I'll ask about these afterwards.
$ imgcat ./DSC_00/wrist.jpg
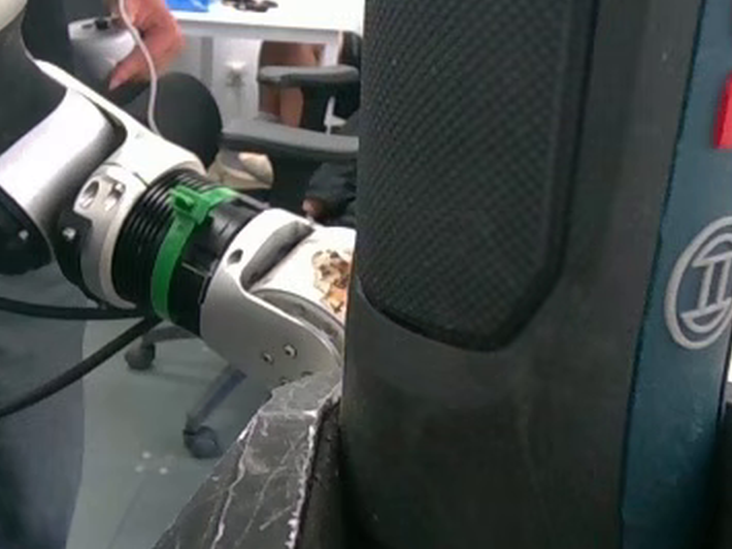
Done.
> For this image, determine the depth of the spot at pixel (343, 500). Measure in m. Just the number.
0.081
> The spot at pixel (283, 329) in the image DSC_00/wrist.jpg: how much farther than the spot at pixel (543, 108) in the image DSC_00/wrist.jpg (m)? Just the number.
0.216
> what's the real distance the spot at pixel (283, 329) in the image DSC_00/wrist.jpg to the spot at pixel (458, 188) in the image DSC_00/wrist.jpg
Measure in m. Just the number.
0.215
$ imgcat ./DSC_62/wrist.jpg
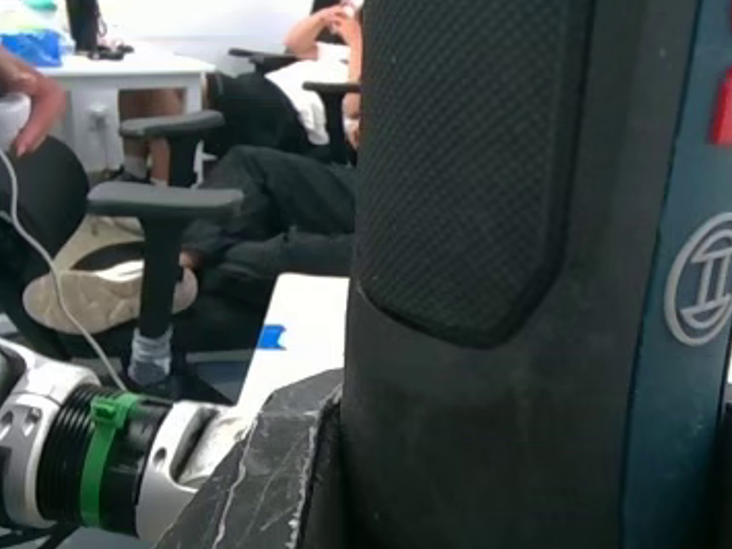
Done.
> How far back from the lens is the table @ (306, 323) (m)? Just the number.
0.619
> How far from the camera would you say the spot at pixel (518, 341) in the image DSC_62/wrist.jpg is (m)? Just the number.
0.061
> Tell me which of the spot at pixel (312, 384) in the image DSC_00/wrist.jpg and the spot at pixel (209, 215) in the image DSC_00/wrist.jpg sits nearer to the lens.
spot at pixel (312, 384) in the image DSC_00/wrist.jpg
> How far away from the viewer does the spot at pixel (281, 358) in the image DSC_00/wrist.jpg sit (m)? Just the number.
0.279
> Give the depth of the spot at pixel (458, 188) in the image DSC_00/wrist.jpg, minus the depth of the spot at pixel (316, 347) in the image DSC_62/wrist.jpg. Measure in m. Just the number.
-0.513
